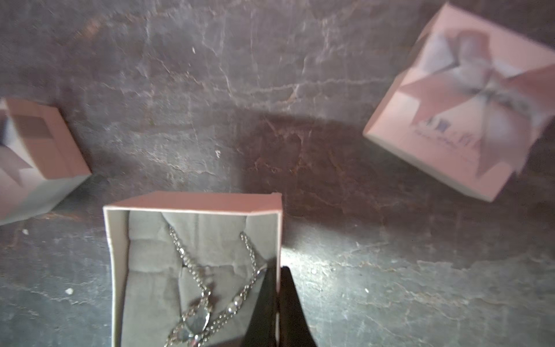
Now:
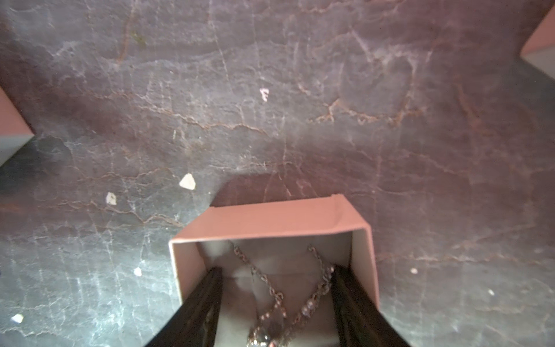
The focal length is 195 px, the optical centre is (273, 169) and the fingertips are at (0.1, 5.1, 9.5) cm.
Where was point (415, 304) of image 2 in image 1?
[316, 296]
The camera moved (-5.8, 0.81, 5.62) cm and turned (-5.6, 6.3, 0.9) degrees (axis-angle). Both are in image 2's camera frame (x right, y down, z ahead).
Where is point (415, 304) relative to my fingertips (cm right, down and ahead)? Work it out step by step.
In image 1: (316, 296)
Lens distortion: small
With the camera's turn undone = (316, 296) rotated by (5.6, -6.3, -0.9) degrees = (294, 268)
Shift in x = 294 − 415 = -121 px
Pixels from centre = 294 − 273 = 21 px
Depth = (focal length × move right − pixels from centre × move ahead) / shift = (195 × (-5.8) − 21 × 5.62) / (-121) = (-1131 − 118.02) / (-121) = -1249.02 / (-121) = 10.3 cm
Right of the camera ≈ 7.5 cm
Down from the camera ≈ 6.7 cm
From the fingertips = (right, down, depth) − fingertips = (7.5, 6.7, 10.3) − (0.1, 5.1, 9.5) = (7.4, 1.6, 0.8) cm
Would closing now pinch that exact spot? no
